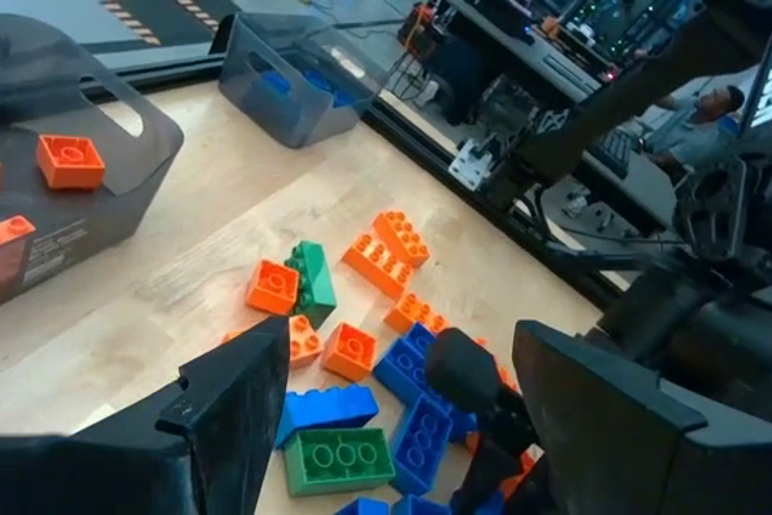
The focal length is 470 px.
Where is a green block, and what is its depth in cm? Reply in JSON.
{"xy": [338, 458], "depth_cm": 27.9}
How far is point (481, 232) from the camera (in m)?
0.642
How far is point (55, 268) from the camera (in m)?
0.274
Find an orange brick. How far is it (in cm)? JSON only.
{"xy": [373, 262], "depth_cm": 43.4}
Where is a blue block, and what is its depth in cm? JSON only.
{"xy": [338, 406], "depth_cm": 29.1}
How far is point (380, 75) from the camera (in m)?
0.633
